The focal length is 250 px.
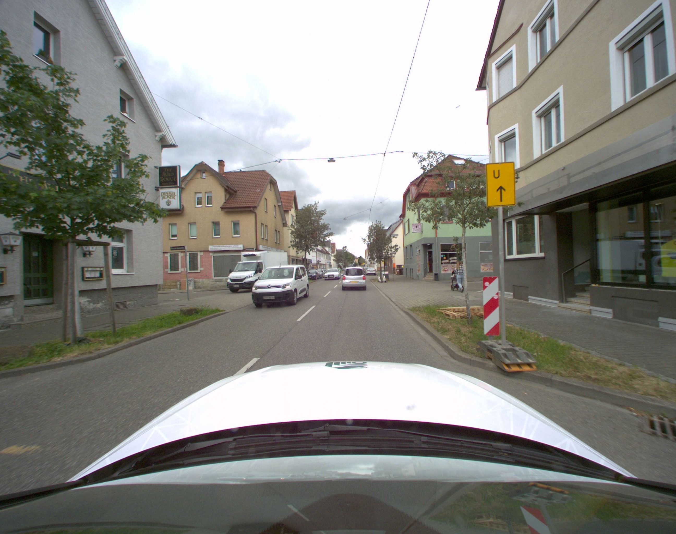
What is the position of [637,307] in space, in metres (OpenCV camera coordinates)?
(6.60, 0.92, 5.67)

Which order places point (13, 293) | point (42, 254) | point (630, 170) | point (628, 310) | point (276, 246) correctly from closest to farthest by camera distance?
point (630, 170), point (628, 310), point (13, 293), point (42, 254), point (276, 246)

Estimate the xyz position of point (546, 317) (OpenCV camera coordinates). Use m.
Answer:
(5.31, 1.34, 6.59)

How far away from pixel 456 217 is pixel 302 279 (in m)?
8.02

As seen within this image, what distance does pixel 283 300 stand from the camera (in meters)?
10.7

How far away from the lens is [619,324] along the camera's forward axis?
5551 mm

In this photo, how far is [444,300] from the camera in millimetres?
10327

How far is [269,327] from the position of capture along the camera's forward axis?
268 inches

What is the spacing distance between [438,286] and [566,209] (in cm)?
979

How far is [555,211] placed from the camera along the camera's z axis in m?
7.78

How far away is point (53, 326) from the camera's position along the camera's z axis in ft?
24.5

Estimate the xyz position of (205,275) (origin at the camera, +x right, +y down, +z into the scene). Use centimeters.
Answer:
(-1321, 93, 2434)

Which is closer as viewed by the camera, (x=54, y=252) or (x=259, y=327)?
(x=259, y=327)

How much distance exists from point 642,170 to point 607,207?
8.29ft

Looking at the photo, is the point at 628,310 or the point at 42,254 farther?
the point at 42,254

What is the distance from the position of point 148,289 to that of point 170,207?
386 centimetres

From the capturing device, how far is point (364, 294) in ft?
47.8

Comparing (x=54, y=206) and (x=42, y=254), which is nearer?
(x=54, y=206)

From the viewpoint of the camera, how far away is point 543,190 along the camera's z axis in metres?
6.56

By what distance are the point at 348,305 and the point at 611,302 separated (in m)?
7.54

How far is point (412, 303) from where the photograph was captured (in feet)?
33.9

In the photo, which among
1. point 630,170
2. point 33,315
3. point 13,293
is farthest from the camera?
point 33,315

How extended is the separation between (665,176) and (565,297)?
394cm
